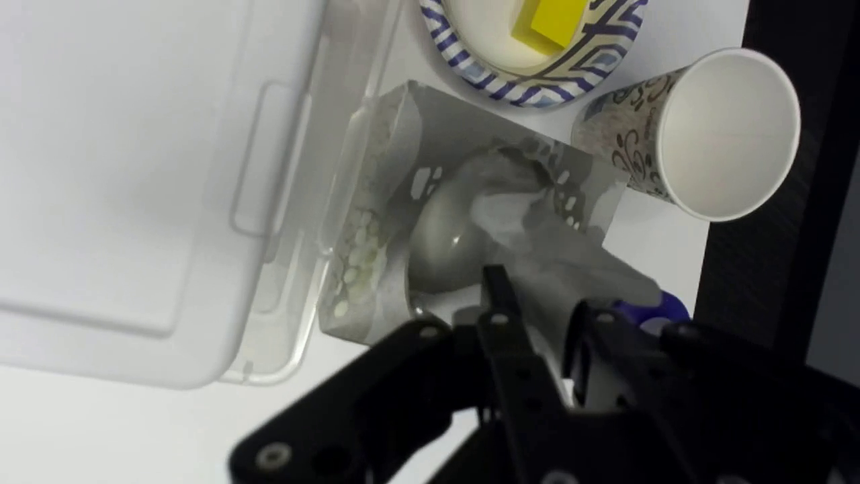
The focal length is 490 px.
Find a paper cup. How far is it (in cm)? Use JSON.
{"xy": [697, 130], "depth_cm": 31.9}
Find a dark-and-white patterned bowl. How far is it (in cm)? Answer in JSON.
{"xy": [541, 86], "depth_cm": 31.4}
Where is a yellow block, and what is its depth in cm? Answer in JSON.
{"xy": [547, 21], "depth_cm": 31.2}
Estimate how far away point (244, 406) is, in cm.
34.6
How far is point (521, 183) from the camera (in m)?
0.208
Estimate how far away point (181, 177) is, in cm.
19.3
